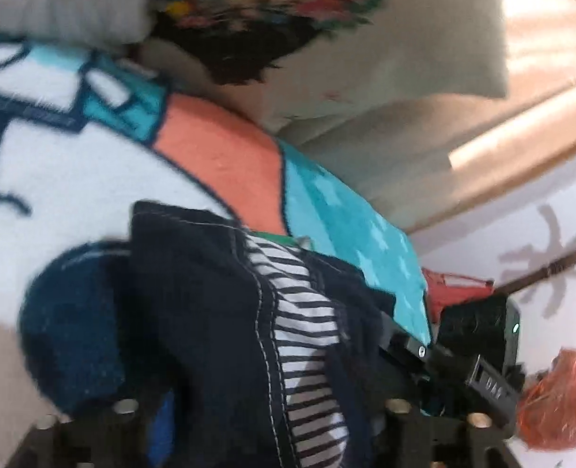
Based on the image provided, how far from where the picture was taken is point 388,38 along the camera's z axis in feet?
0.521

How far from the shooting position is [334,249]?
0.305 m

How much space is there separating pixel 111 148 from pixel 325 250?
21.2 centimetres

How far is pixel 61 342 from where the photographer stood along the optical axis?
0.264 ft

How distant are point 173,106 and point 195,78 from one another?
35 millimetres

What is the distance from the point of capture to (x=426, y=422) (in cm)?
6.2

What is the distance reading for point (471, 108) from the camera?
307mm

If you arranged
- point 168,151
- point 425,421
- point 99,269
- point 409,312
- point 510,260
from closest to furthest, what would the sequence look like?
1. point 425,421
2. point 99,269
3. point 168,151
4. point 409,312
5. point 510,260

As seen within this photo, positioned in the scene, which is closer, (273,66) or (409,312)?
(273,66)

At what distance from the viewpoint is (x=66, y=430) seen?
0.163ft

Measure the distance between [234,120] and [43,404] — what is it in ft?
0.824

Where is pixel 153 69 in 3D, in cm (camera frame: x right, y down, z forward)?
(-10.4, -13.9, 19.1)

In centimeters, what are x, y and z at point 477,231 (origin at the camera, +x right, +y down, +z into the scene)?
(79.0, -3.9, 101.9)

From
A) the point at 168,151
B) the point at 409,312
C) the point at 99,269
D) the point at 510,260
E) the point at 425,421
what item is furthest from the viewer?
the point at 510,260

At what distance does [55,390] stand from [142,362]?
0.137ft

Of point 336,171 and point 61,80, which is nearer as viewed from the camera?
point 61,80

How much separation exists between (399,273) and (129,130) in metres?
0.481

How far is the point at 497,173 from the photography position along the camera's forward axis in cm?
49.6

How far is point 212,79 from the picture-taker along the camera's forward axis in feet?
0.668

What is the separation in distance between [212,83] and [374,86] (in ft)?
0.443

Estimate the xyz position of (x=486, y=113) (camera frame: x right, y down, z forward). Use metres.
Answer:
(0.275, -0.174, 0.306)

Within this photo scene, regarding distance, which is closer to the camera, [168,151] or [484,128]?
[168,151]

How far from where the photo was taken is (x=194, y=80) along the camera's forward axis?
20.5 cm
